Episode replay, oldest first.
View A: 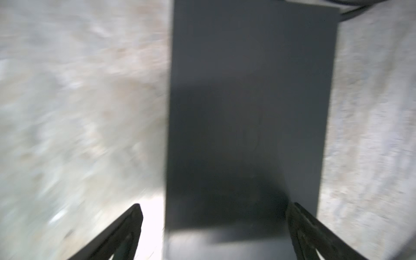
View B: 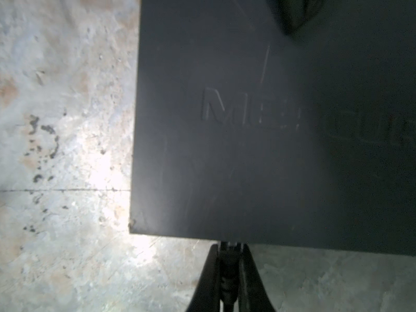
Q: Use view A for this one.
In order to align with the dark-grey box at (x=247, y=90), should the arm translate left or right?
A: right
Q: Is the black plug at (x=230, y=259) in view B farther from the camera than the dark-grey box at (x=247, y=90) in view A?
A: no
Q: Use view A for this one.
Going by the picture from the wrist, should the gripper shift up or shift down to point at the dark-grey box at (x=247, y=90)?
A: up
